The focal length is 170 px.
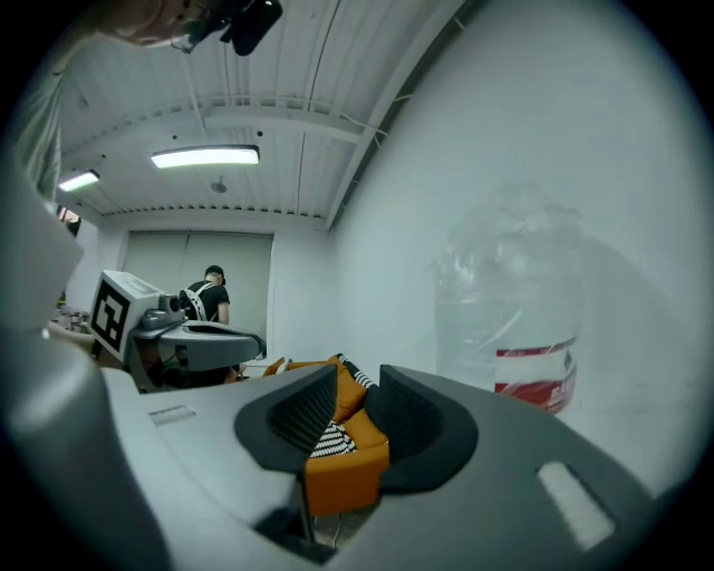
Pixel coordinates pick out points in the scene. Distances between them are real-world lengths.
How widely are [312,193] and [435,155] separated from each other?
1.975m

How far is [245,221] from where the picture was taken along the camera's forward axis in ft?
8.177

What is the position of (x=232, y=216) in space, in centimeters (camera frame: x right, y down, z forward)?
(-216.3, -110.7, 239.1)

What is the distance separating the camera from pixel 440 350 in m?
0.245

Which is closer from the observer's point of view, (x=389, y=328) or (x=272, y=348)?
(x=389, y=328)

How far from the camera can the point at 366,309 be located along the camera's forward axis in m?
1.389

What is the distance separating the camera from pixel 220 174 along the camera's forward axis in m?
1.569

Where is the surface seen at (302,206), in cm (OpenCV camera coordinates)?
(-91.7, -121.4, 253.9)

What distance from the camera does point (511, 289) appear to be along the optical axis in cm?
16.2

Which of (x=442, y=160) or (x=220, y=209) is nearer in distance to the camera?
(x=442, y=160)

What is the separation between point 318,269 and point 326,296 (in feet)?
1.519

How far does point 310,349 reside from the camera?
2.418 metres

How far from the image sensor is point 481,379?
0.169 m

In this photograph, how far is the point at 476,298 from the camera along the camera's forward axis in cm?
19.5

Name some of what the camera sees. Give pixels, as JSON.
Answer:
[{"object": "person", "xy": [210, 293]}]

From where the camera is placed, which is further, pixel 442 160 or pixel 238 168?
pixel 238 168

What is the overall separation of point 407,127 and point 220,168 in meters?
2.132

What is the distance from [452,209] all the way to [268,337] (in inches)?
105.37
